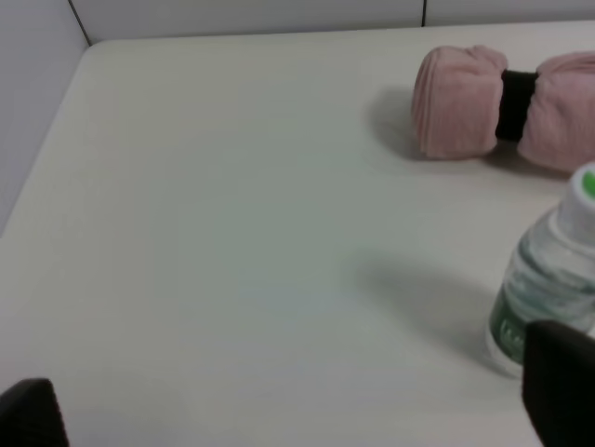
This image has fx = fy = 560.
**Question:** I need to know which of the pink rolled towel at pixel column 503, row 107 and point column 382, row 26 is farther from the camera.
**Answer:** point column 382, row 26

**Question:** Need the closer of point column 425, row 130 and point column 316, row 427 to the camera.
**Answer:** point column 316, row 427

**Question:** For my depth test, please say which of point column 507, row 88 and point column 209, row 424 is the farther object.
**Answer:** point column 507, row 88

